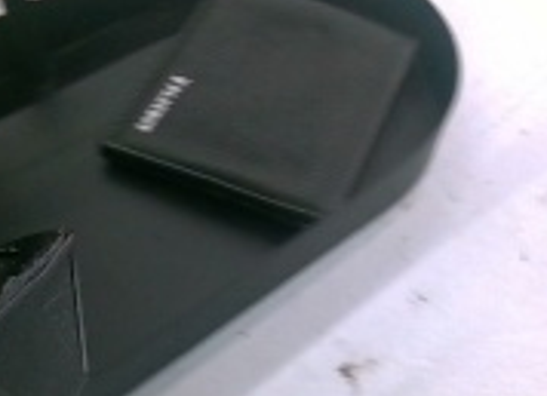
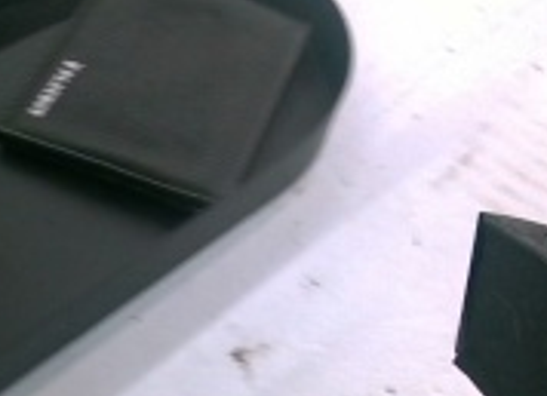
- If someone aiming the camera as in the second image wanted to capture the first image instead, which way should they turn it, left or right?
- Left
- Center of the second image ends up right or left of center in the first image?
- Right
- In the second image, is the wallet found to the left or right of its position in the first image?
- Left
